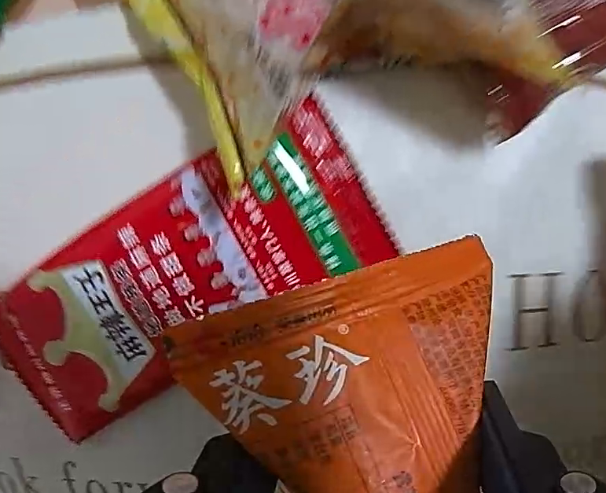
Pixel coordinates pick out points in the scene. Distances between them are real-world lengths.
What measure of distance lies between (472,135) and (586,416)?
0.423 feet

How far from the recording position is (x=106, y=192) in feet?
0.524

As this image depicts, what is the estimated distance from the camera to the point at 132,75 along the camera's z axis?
0.158 meters

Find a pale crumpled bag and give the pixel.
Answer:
(355, 15)

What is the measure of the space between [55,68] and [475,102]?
157mm

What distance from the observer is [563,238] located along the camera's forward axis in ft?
0.554

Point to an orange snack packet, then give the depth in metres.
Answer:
(355,408), 0.085 metres

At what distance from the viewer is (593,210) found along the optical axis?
16.9 centimetres

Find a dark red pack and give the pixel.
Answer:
(577,7)

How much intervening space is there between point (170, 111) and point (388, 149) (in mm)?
77

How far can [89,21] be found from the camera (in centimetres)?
15.6

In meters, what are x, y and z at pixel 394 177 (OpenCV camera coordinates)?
(0.031, -0.024, 0.164)

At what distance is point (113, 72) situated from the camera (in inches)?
6.21

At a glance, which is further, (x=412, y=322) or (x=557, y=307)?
(x=557, y=307)

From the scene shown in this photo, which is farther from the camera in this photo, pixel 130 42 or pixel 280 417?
pixel 130 42

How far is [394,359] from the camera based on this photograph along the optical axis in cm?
8.8

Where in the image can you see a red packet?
[198, 282]

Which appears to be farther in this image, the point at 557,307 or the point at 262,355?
the point at 557,307

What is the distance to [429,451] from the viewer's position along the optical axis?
88 mm

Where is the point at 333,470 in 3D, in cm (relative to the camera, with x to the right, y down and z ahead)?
(0.5, 4.1, 8.3)

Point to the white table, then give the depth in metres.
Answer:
[56, 141], 0.158 metres

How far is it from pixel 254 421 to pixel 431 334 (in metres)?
0.038
